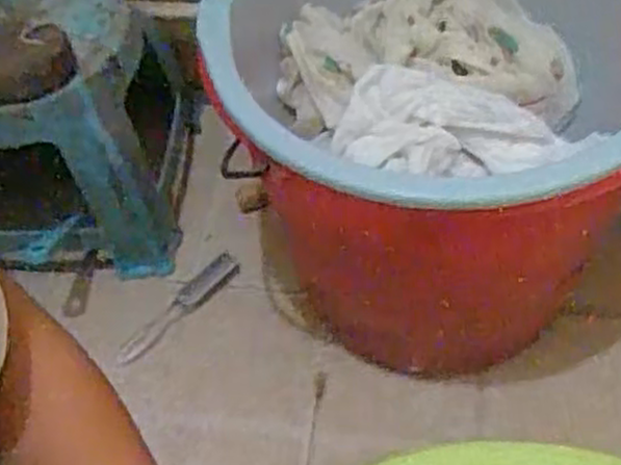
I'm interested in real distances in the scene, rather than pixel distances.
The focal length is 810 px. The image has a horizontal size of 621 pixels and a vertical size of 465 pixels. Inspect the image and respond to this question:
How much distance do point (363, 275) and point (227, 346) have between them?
7.10 inches

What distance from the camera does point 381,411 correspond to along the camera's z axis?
2.561ft

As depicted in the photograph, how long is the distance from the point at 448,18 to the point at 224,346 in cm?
38.5

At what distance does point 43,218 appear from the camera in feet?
2.68

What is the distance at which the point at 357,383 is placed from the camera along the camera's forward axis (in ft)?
2.60

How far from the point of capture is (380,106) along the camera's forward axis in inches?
23.21

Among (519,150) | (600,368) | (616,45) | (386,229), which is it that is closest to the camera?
(519,150)

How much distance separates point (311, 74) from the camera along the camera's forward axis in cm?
66.3

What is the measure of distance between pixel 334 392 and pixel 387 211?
7.92 inches

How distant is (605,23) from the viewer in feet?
2.27

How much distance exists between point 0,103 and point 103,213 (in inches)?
6.09

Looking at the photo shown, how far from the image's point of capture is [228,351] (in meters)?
0.81

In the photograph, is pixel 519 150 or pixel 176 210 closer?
pixel 519 150

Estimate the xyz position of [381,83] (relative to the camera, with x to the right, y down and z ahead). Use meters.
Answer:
(0.052, -0.110, 0.594)

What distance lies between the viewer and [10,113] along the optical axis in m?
0.73

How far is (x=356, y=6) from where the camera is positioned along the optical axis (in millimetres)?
694

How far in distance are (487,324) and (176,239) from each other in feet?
1.13

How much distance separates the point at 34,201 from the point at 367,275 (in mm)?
362

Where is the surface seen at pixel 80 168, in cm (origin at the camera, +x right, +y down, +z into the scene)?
(-22.3, -6.3, 78.1)

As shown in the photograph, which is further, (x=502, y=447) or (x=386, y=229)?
(x=386, y=229)

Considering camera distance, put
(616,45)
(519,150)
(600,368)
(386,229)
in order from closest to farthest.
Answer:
1. (519,150)
2. (616,45)
3. (600,368)
4. (386,229)

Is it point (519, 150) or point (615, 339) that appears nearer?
point (519, 150)

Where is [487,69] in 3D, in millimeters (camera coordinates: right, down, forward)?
(143, -132, 647)
